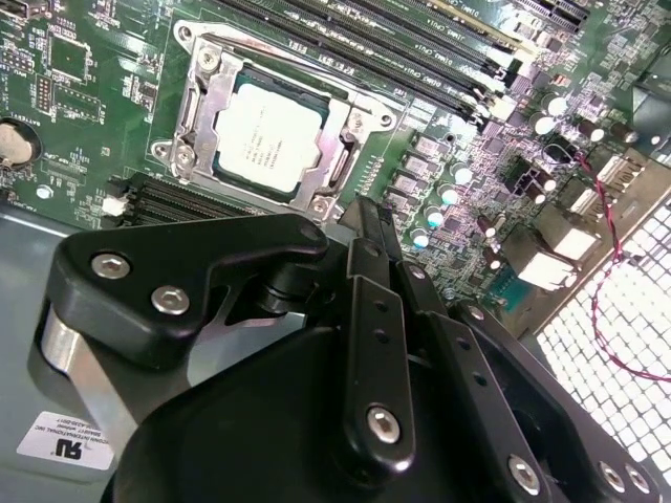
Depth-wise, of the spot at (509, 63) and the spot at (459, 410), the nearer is the spot at (459, 410).
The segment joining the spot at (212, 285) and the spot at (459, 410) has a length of 0.054 m.
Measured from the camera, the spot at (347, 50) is 0.174 m away.
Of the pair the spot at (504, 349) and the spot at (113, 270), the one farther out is the spot at (504, 349).
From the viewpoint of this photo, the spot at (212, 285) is 0.086 m away.
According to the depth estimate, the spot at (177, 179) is 0.209 m from the camera.
